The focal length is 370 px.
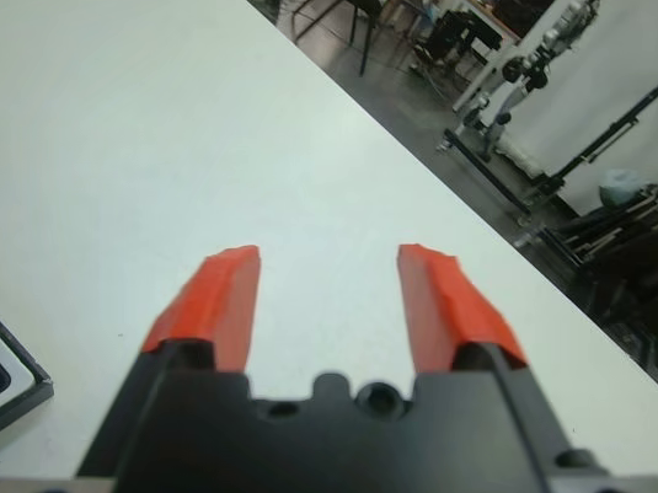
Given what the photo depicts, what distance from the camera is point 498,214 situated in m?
2.453

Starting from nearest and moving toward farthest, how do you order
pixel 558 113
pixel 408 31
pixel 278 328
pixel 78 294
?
pixel 78 294, pixel 278 328, pixel 558 113, pixel 408 31

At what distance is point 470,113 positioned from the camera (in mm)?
3036

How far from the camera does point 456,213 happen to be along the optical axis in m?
0.529

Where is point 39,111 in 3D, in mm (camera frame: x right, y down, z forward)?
(-226, -105, 295)

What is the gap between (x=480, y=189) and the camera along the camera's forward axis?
2552 millimetres

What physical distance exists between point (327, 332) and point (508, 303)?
0.269 m

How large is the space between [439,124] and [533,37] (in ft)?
3.072

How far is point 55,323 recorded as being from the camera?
0.650 ft

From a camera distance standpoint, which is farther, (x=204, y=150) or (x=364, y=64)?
(x=364, y=64)

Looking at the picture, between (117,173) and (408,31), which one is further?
(408,31)

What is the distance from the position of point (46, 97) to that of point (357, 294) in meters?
0.304

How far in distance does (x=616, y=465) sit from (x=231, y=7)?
783mm

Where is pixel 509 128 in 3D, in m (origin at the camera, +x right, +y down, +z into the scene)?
(1.484, -0.960, 3.142)

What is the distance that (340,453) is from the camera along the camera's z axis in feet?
0.151

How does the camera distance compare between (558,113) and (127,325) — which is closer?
(127,325)

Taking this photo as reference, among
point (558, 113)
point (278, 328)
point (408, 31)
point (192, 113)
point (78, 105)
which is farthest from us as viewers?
point (408, 31)

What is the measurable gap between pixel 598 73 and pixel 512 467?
3418 millimetres

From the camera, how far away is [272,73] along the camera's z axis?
0.532 metres

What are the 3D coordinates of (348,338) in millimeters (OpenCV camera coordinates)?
(16, 74, 288)

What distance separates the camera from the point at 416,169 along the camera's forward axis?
556 mm

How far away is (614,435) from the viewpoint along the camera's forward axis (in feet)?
1.217

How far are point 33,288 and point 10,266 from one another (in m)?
0.019
